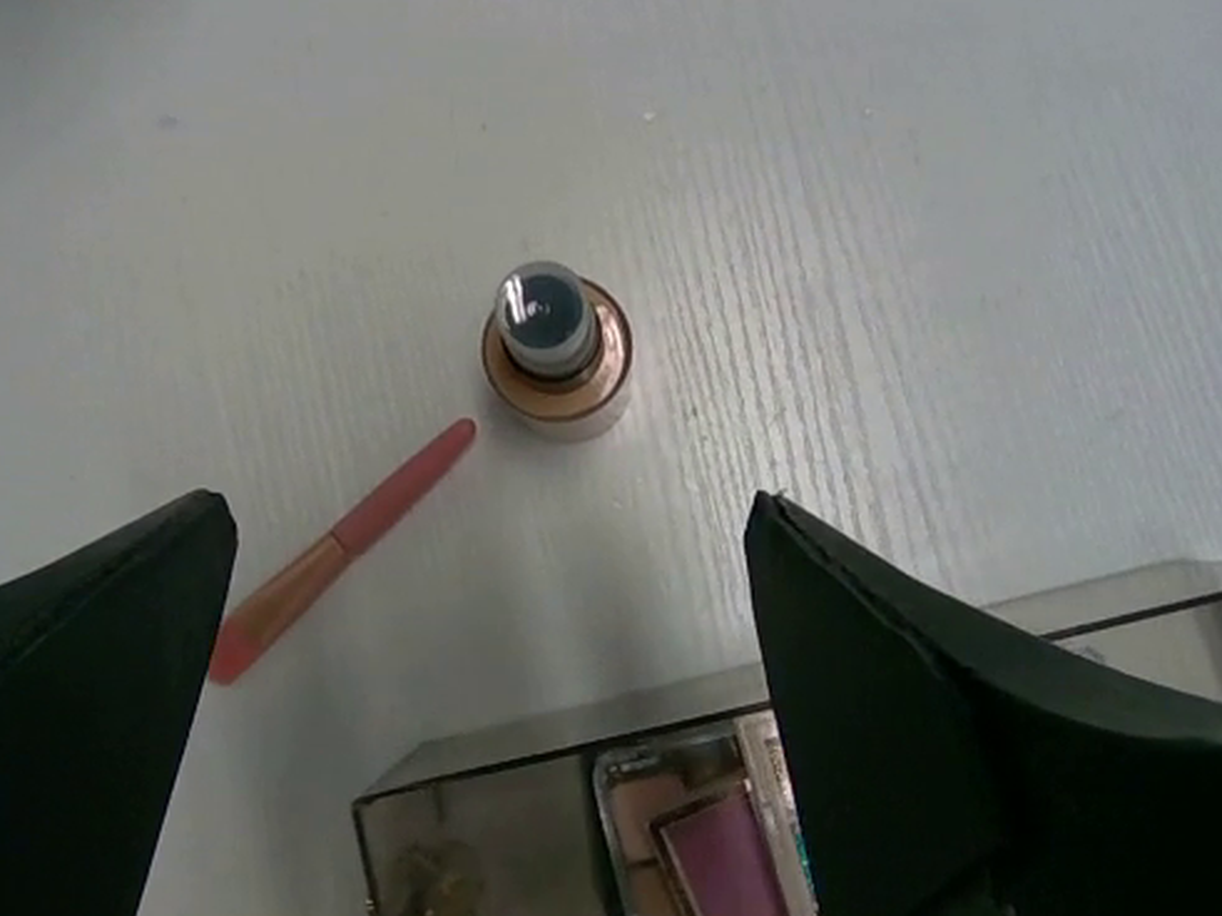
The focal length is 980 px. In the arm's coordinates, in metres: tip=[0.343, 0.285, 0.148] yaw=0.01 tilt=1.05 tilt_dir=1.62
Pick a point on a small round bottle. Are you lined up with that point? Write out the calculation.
Small round bottle: at (558, 334)
Going straight down, the gripper lands at: (540, 544)
Error right in the image: about 0.009 m
Error up in the image: about 0.037 m
Image right, in the arm's axes = (cos(yaw), sin(yaw)) = (cos(0.01), sin(0.01)) = (1.000, 0.010)
Image up, in the arm's axes = (-sin(yaw), cos(yaw)) = (-0.010, 1.000)
Move = error right * image right + error up * image up = 0.009 * (1.000, 0.010) + 0.037 * (-0.010, 1.000) = (0.009, 0.037) m
Goal = tip + move = (0.343, 0.285) + (0.009, 0.037) = (0.352, 0.322) m
Length of the move = sqrt(0.009^2 + 0.037^2) = 0.038 m
Lined up (within 0.02 m)? 0.038 >= 0.02, so no
